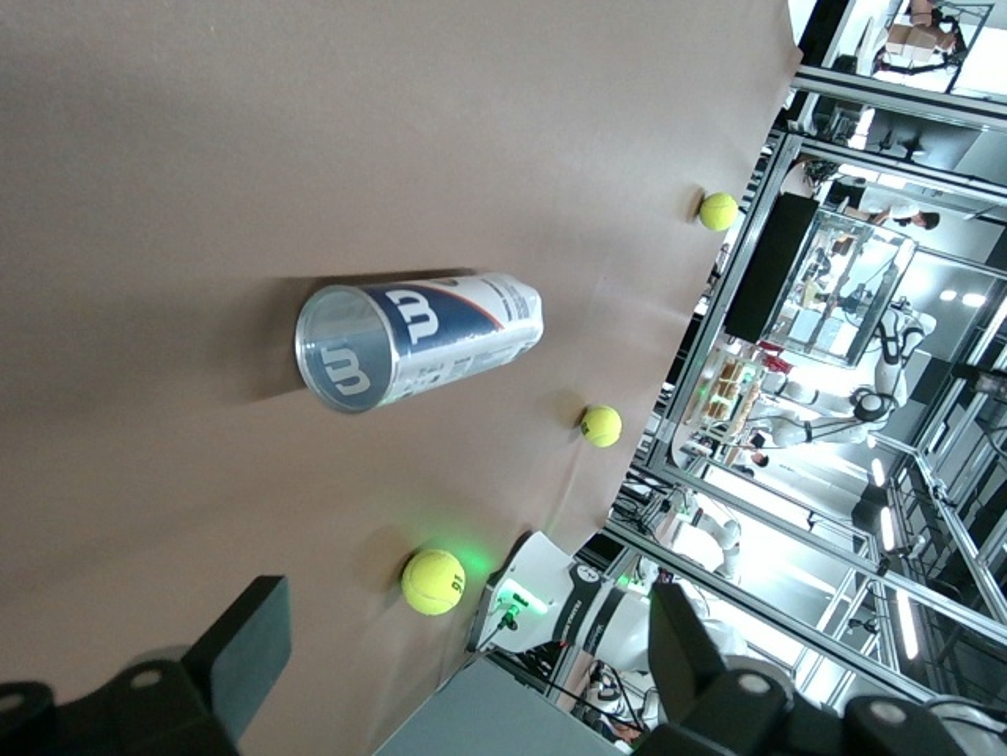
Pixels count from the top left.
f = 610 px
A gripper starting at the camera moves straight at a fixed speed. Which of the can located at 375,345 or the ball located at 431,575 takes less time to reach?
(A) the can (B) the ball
(A) the can
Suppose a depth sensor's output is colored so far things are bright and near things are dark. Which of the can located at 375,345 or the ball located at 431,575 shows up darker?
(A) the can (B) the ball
(A) the can
